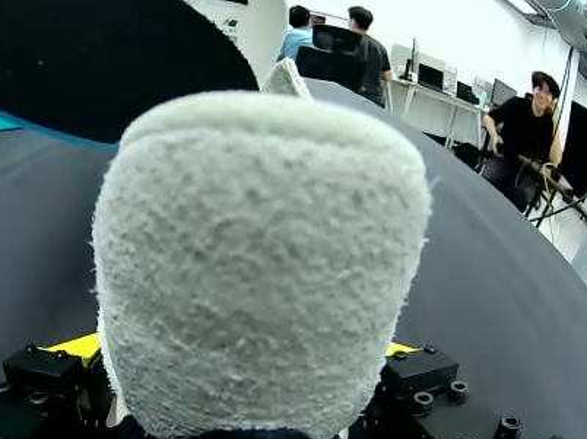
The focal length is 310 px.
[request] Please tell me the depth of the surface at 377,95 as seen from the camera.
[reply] roughly 2182 mm
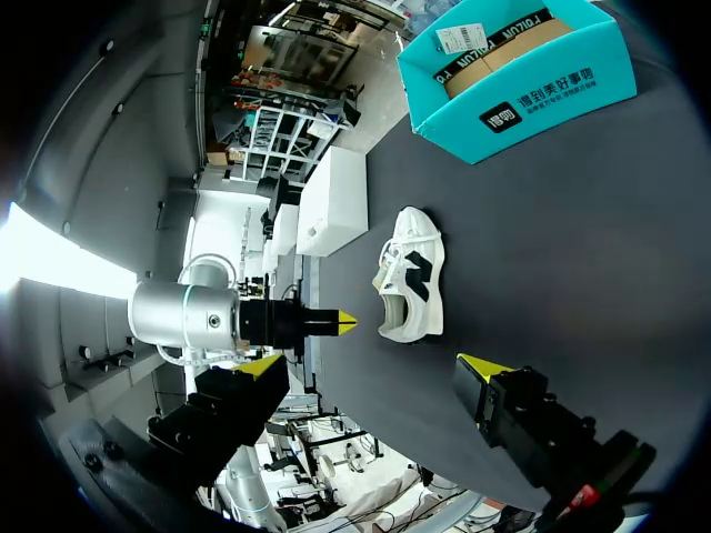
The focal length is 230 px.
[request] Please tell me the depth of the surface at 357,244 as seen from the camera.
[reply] roughly 796 mm
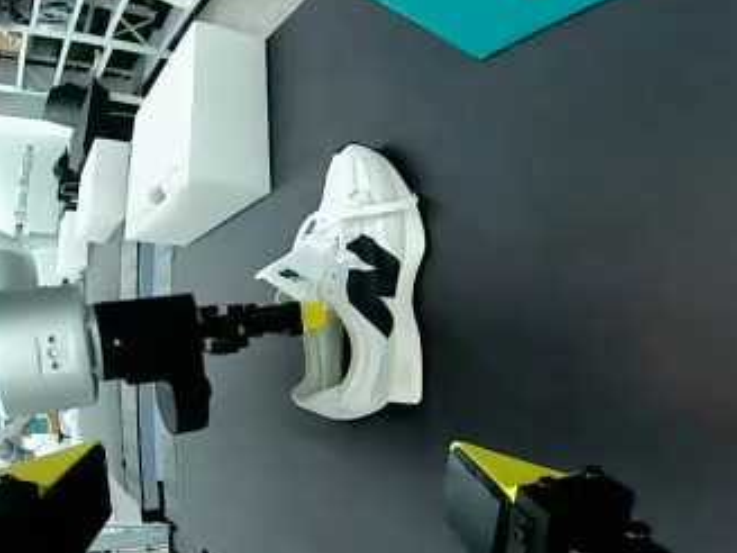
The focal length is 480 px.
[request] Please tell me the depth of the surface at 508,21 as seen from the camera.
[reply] roughly 364 mm
